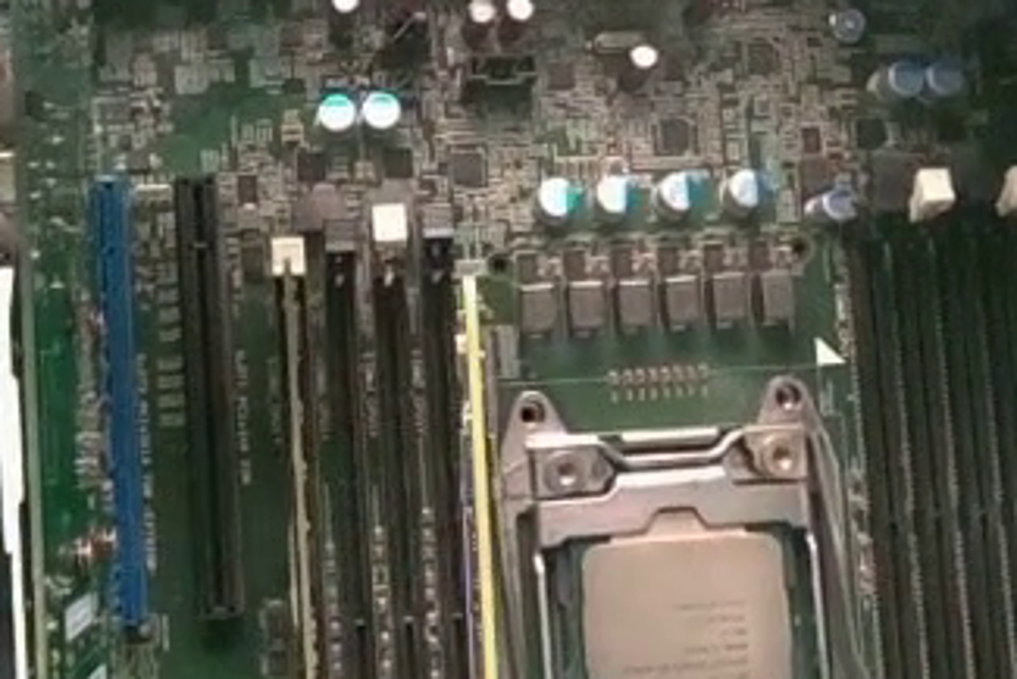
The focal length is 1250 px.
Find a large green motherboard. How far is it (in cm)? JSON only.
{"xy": [183, 236], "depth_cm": 25.6}
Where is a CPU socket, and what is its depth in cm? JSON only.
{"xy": [683, 608], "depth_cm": 25.7}
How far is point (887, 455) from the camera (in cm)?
26.7
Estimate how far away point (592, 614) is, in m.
0.255
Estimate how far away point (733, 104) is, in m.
0.273
